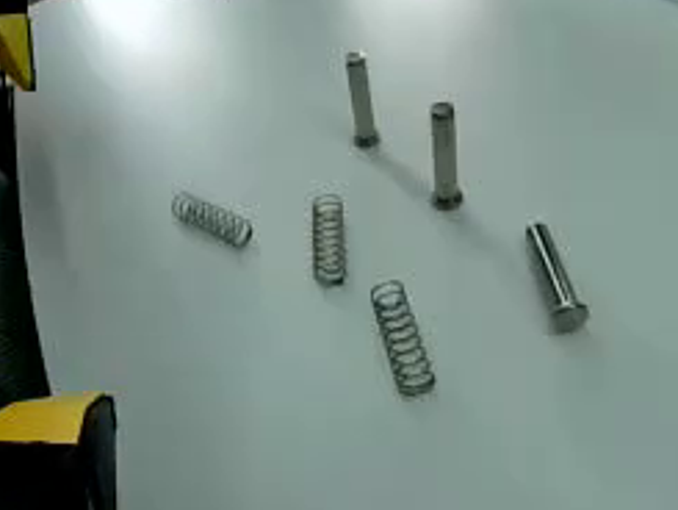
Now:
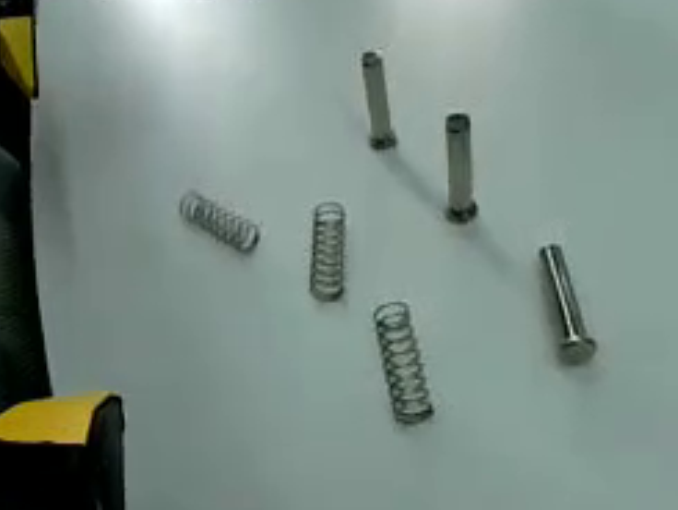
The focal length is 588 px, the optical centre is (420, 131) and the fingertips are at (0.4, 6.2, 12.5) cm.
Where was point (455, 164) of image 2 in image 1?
[440, 153]
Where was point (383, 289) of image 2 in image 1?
[378, 272]
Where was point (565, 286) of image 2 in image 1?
[554, 260]
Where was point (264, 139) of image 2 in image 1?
[251, 142]
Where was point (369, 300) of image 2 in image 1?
[366, 283]
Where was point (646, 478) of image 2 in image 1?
[646, 439]
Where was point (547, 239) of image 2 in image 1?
[532, 220]
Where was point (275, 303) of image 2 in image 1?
[270, 293]
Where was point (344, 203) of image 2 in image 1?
[341, 193]
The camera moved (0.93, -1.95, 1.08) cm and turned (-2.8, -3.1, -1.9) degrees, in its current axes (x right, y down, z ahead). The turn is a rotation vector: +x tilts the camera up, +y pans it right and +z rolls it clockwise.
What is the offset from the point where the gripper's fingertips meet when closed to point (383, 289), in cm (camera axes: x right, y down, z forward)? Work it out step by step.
In image 1: (378, 272)
Lens distortion: small
Corrected for the turn = (378, 272) rotated by (2.8, 3.1, 1.9) degrees = (406, 241)
Shift in y = 241 - 289 = -48 px
Pixels from centre = 241 - 131 = 110 px
Depth = (focal length × move down - pixels from centre × move ahead) / shift = (588 × (-1.95) - 110 × 1.08) / (-48) = (-1146.6 - 118.8) / (-48) = -1265.4 / (-48) = 26.4 cm
Right of the camera ≈ -1.7 cm
Down from the camera ≈ 7.3 cm
Offset = (right, down, depth) - fingertips = (-1.7, 7.3, 26.4) - (0.4, 6.2, 12.5) = (-2.1, 1.1, 13.9) cm
Between the fingers? no
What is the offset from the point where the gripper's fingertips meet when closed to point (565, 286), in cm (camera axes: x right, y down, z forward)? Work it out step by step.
In image 1: (554, 260)
Lens distortion: too large to triangulate
Estimated depth ≈ 24.4 cm
Right of the camera ≈ 6.3 cm
Down from the camera ≈ 6.7 cm
Offset = (right, down, depth) - fingertips = (6.3, 6.7, 24.4) - (0.4, 6.2, 12.5) = (5.9, 0.5, 11.9) cm
Between the fingers? no
